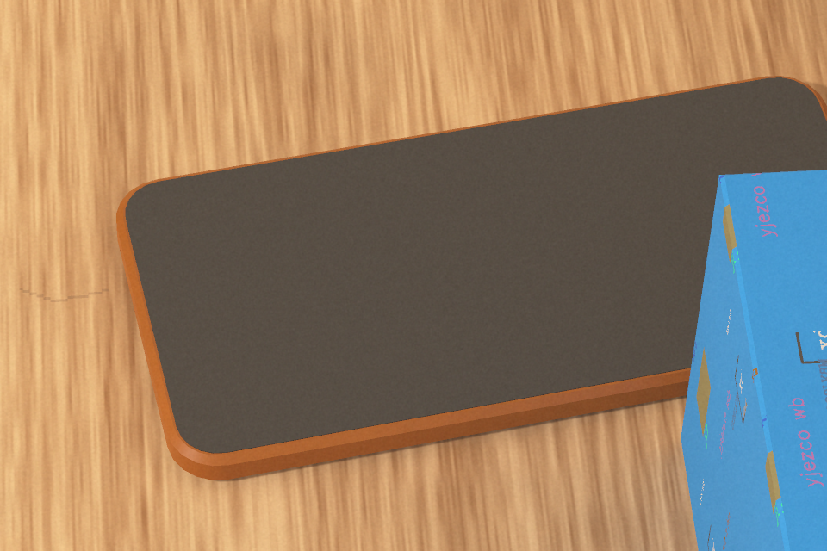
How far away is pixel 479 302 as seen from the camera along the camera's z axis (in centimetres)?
72.3

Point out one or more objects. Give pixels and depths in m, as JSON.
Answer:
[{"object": "phone", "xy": [443, 275], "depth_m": 0.727}]

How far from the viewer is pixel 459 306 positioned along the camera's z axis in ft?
2.370

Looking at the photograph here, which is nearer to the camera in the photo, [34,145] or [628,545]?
[628,545]

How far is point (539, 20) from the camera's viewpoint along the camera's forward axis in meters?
0.783

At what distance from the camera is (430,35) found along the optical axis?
779mm

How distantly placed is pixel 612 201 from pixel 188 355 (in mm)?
97

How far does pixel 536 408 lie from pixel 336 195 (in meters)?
0.067

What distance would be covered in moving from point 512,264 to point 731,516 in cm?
9.9

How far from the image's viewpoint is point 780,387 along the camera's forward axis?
0.615 metres

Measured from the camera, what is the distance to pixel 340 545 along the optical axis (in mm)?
695

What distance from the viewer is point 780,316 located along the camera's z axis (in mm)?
625

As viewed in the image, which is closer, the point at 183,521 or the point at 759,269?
the point at 759,269

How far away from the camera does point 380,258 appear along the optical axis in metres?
0.730

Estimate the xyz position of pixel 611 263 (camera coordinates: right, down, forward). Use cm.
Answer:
(4.1, -0.2, 73.0)

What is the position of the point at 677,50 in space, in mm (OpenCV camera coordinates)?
(59, -50, 778)

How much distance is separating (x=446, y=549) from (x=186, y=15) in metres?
0.152
